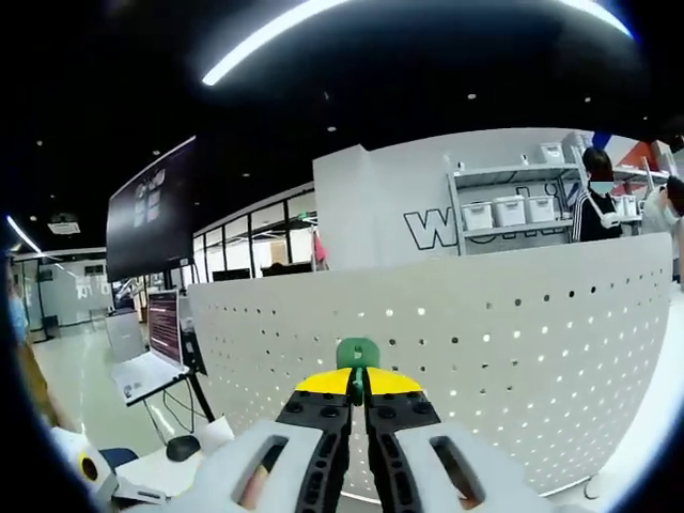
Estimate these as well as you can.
Query: Can you tell how far the green hook seen at (357, 354) is from the camera? Answer in cm.
Result: 12.1
Query: Find the distance between the point at (499, 280) and the camera. Answer in cm.
Result: 14.2
Query: Of the white pegboard seen at (513, 353) and the point at (222, 326), which sits deeper in the scene?
Result: point at (222, 326)
Query: what's the gap in depth from the point at (386, 344) to the point at (353, 192)
Answer in cm.
Result: 249.7
Query: Tell me how far into the scene the point at (455, 192) sits, measured from the camera. Answer in cm.
Result: 179.2
